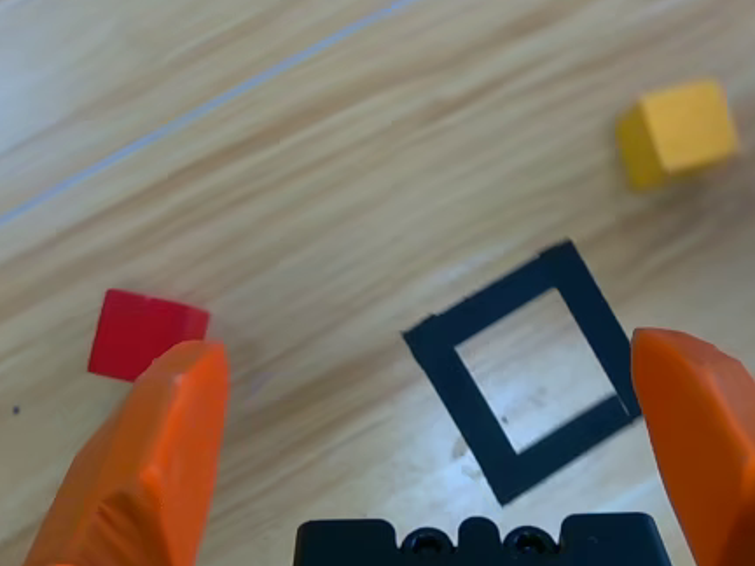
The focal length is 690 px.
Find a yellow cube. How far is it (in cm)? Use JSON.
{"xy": [677, 133], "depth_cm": 33.0}
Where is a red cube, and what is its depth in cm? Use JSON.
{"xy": [140, 329], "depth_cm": 31.2}
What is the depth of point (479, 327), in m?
0.359
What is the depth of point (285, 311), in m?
0.355
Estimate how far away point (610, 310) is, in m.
0.362
